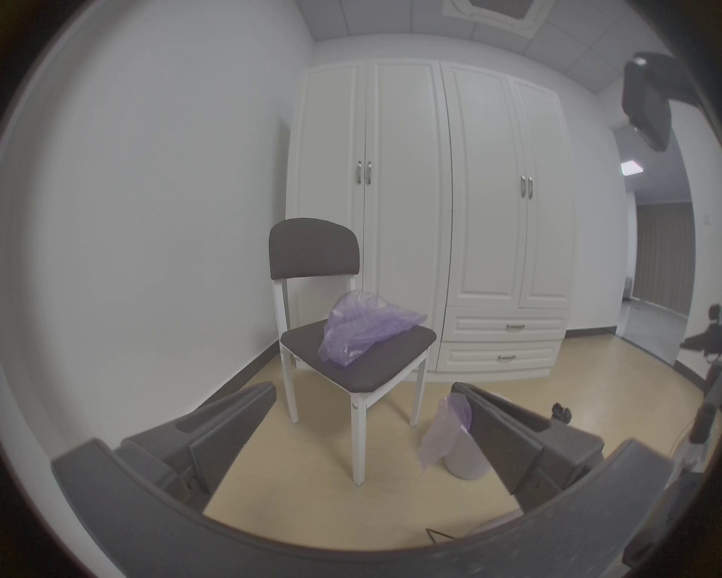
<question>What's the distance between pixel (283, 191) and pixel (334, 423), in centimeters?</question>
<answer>144.6</answer>
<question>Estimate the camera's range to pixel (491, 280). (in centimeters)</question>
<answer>81.9</answer>
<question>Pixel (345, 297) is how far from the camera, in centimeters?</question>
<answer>59.9</answer>
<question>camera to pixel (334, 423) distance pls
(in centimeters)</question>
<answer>71.2</answer>
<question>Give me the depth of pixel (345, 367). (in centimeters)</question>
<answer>40.7</answer>
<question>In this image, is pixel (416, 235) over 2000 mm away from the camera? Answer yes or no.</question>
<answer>No</answer>
